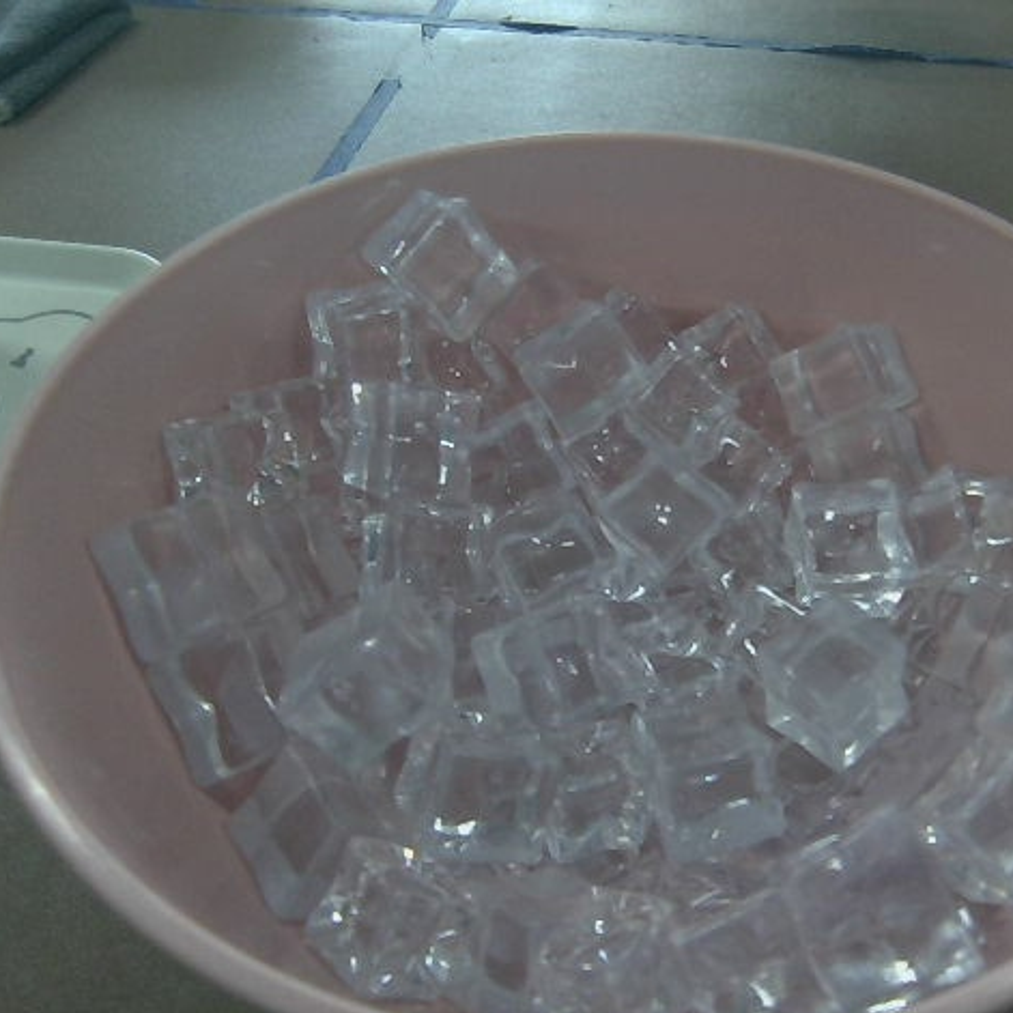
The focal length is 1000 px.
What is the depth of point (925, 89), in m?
0.48
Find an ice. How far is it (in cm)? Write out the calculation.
Pixel: (435, 248)
Edges: (396, 213), (495, 305)
Size in the image = √((495 - 396)² + (305 - 213)²) = 135 px
Real size ≈ 3.0 cm
Distance = focal length × real size / size in the image = 1000 × 3.0 / 135 = 22.2 cm
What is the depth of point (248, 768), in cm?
17.1
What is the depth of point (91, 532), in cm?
17.2
